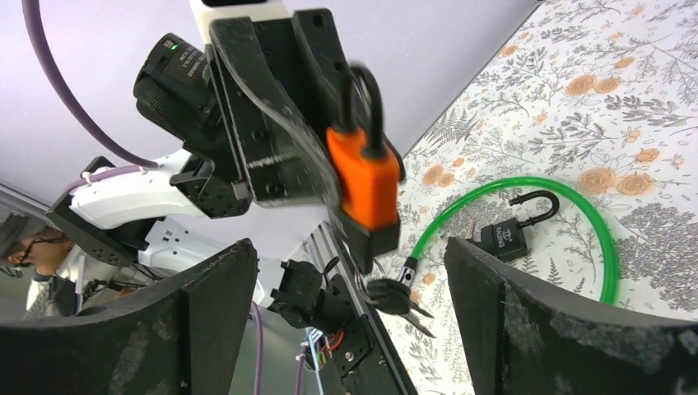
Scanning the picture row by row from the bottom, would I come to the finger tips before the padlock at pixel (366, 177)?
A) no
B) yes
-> B) yes
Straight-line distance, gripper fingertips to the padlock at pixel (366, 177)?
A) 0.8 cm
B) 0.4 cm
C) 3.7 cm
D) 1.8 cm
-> C) 3.7 cm
